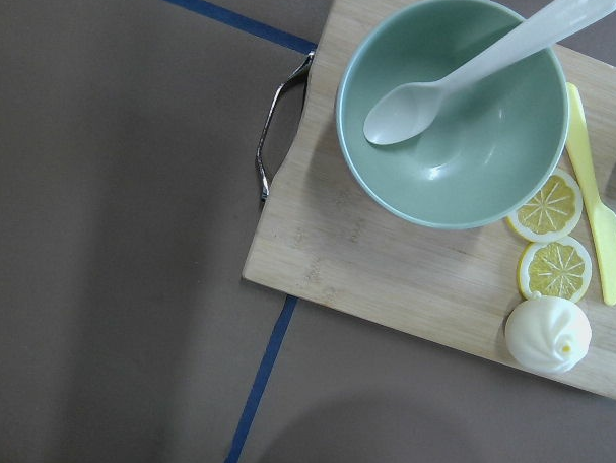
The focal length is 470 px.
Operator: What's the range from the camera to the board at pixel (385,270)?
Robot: 13.9 inches
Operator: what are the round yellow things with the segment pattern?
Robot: lemon slices
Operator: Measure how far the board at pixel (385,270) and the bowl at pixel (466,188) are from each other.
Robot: 3.4 inches
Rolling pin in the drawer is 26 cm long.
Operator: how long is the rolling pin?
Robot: The rolling pin is 26 cm long.
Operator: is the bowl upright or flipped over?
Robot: upright
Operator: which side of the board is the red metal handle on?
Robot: left side, but it's silver
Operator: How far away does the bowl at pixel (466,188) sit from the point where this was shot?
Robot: 12.3 inches
